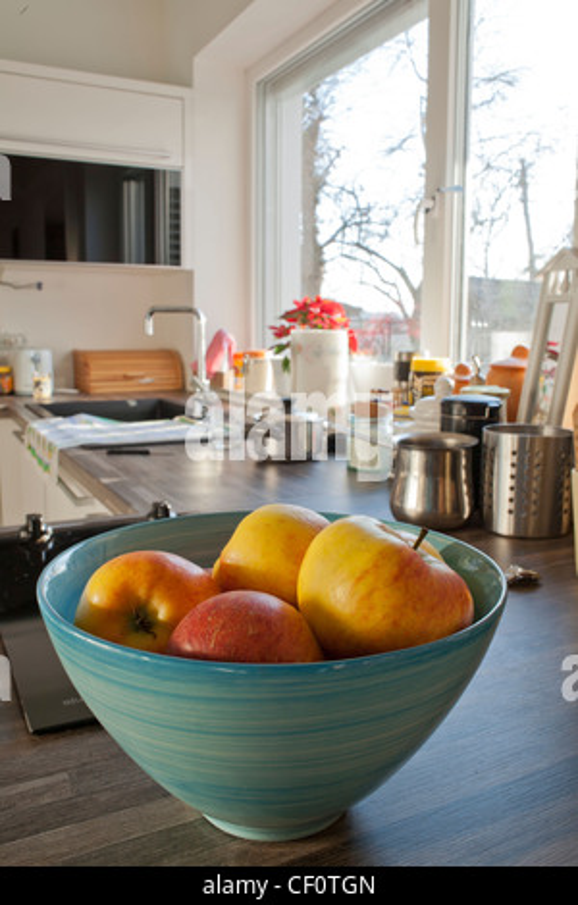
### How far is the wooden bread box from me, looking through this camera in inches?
153.5

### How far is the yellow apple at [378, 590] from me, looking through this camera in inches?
26.7

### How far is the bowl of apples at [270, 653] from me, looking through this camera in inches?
26.0

